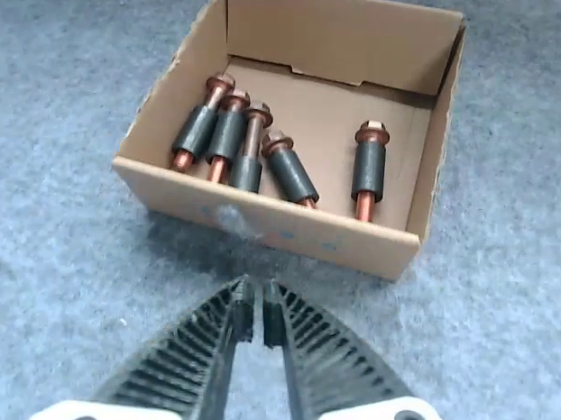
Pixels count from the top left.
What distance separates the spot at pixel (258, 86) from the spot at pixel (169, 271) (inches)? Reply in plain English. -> It's about 6 inches.
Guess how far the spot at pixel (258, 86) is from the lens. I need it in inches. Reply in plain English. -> Its depth is about 11 inches.
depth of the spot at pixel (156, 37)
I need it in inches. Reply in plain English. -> It's roughly 13 inches from the lens.
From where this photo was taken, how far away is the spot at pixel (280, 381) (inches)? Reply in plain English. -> Somewhere near 8 inches.
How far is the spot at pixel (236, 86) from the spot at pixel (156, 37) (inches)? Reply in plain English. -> About 3 inches.
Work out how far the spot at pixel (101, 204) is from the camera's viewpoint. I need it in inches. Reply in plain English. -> It's about 10 inches away.
